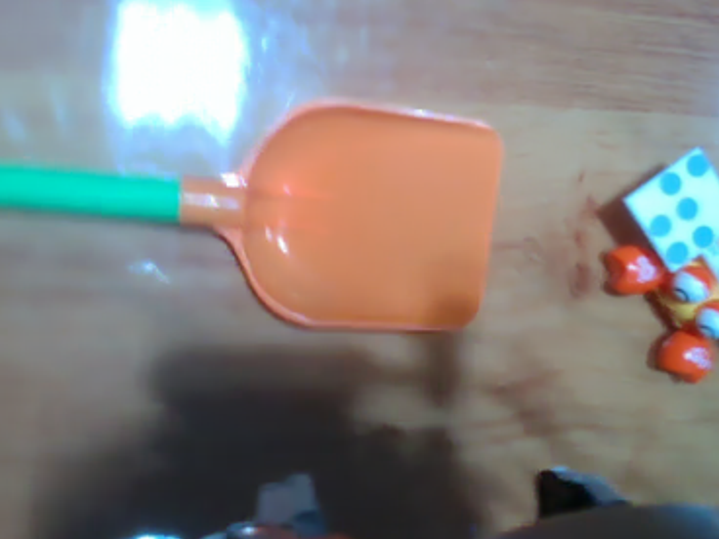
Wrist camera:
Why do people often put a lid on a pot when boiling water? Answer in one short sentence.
A lid traps heat, so the water boils sooner.

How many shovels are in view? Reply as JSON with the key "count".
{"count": 1}

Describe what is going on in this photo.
An orange toy shovel with a green handle lies on a shiny wooden surface. To the right, partly cut off, are a white block with blue-green dots and a red toy with eyes. Bright glare shows at the top, and a dark shadow and parts of a gripper appear at the bottom.

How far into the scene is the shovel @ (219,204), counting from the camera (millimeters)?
I'd say 380 mm.

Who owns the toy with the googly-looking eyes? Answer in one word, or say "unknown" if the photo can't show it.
Unknown

